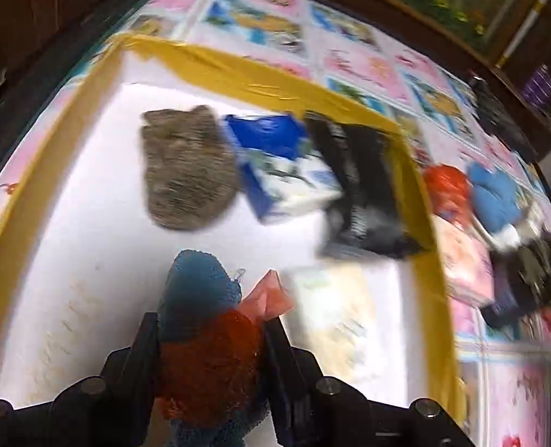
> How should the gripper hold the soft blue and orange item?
Gently but firmly, without tearing it
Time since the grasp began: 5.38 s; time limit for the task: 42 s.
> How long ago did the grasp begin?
5.38 s
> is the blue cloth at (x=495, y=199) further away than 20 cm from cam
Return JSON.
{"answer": true}
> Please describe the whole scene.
A shallow container with a yellow rim and a pale inside sits on a floral tablecloth, holding a brownish-grey bunched item, a blue-and-white pack, a black crumpled item and a white pack. Dark gripper jaws hold a blue and orange item over it. More small items, including red, blue and pink ones, lie on the cloth to the right.
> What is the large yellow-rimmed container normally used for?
Holding or carrying small items
